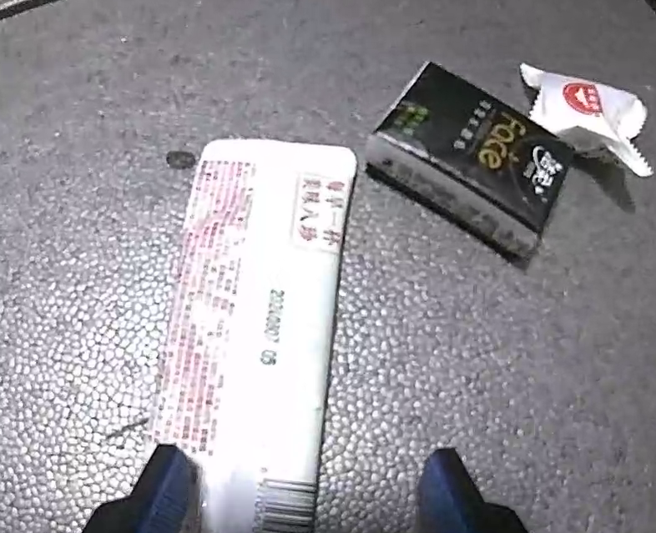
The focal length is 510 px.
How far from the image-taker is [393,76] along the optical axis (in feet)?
0.61

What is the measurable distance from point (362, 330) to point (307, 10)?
0.14 m

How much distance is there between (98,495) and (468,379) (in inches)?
4.28

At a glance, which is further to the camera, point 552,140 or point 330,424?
point 552,140

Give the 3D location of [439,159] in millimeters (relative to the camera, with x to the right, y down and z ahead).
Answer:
(32, -31, 145)

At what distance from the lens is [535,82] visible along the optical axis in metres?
0.19

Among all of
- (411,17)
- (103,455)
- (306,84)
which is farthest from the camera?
(411,17)

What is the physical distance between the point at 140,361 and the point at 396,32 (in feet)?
0.54

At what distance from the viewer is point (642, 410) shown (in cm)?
14.4

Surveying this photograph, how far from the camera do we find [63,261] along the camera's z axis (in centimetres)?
14.3

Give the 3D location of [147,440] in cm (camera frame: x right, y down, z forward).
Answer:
(-4.8, 4.6, 12.5)

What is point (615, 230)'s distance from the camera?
171mm

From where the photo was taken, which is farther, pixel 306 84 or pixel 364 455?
pixel 306 84

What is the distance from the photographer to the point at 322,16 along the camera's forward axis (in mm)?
199

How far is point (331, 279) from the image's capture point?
14.2cm

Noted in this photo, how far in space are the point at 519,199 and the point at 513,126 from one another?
2.9 cm

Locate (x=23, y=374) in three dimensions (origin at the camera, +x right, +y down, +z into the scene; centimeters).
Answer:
(-8.8, 3.0, 12.7)

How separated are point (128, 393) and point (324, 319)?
0.06 meters

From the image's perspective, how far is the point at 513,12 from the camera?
0.22m

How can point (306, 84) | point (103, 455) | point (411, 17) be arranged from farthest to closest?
point (411, 17) > point (306, 84) > point (103, 455)

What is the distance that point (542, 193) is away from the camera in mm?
145

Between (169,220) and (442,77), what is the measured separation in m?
0.10

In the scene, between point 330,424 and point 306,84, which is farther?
point 306,84
